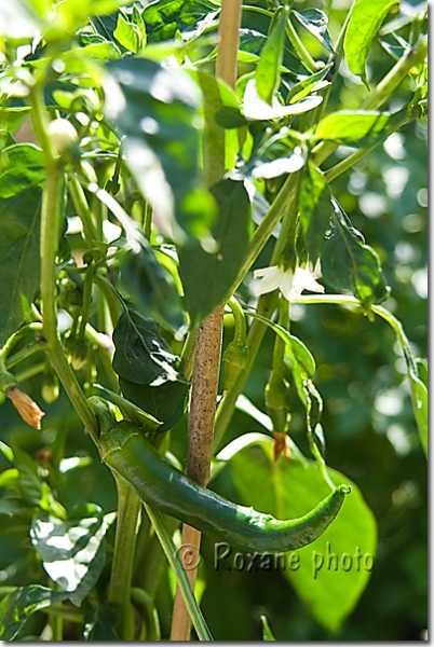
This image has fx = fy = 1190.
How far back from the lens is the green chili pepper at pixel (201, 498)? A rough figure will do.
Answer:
42 centimeters.
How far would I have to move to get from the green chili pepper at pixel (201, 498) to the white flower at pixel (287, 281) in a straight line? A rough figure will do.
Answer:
9 centimeters.
